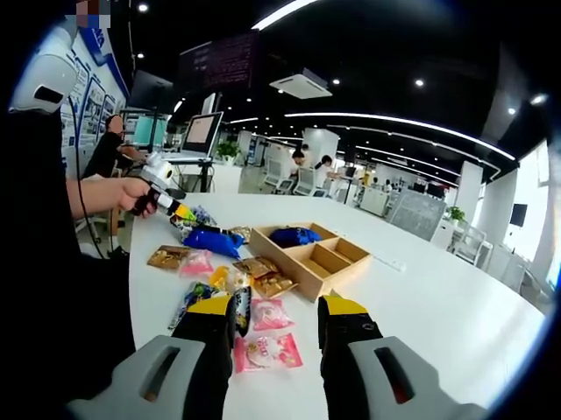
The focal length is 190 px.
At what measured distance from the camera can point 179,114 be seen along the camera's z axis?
4653 mm

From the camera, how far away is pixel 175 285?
9.13 inches

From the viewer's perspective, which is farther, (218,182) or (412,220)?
(218,182)

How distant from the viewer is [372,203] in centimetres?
495.3

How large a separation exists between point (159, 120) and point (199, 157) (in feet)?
3.38

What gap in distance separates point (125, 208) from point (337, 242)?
53.5 centimetres

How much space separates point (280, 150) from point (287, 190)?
85.53 inches

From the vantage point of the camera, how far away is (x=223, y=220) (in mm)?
517

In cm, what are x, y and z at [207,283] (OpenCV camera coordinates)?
(-10.7, 10.8, 25.4)

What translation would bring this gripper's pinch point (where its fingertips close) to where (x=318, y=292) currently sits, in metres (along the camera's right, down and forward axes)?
(0.052, 0.066, 0.131)

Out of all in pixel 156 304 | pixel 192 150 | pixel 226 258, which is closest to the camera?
pixel 156 304

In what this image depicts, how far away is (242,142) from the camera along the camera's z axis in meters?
5.33

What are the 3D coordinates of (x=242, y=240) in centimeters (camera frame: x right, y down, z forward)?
(-6.9, 5.4, 36.1)

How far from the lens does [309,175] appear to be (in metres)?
3.22

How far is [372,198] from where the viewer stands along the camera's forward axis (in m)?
4.93

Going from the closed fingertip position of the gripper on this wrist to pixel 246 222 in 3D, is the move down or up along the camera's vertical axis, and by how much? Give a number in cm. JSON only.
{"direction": "up", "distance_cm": 2.8}

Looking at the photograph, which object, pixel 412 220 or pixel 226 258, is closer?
pixel 226 258

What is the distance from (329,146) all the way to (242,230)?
5.68 metres

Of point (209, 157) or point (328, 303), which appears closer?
point (328, 303)

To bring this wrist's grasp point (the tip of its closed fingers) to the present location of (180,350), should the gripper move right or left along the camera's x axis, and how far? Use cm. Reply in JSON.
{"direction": "left", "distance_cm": 4.9}

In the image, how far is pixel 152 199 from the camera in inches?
14.30

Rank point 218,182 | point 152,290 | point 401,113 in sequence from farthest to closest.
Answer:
1. point 401,113
2. point 218,182
3. point 152,290

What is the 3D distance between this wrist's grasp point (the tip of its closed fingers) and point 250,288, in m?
0.13

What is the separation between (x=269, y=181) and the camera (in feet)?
12.55

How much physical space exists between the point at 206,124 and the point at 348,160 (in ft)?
10.45

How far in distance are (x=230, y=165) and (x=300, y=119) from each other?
389.6 centimetres

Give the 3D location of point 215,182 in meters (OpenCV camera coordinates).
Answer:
(-0.731, -0.366, 2.079)
